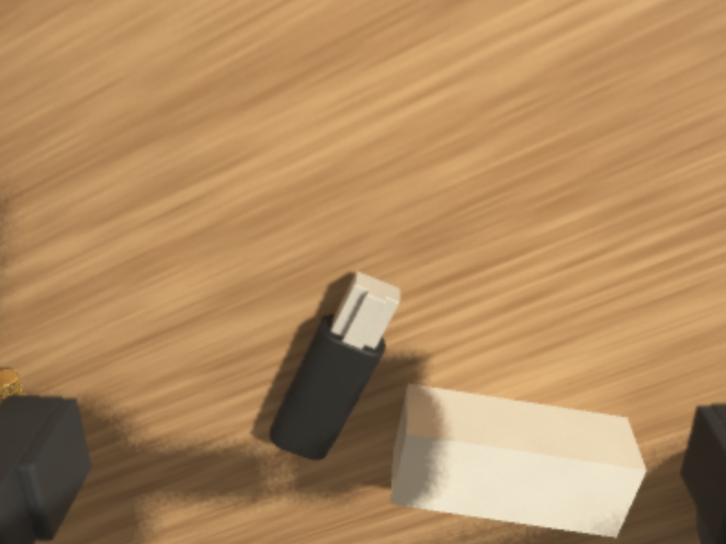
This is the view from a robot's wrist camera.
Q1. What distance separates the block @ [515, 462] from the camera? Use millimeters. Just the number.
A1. 178

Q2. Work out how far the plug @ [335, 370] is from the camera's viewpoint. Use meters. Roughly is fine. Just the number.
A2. 0.18

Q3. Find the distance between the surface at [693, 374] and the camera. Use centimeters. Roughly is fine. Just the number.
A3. 18

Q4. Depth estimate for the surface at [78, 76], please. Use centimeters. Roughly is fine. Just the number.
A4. 16

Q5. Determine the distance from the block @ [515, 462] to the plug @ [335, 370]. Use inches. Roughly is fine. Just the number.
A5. 2

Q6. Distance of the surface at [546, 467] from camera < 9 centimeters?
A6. No

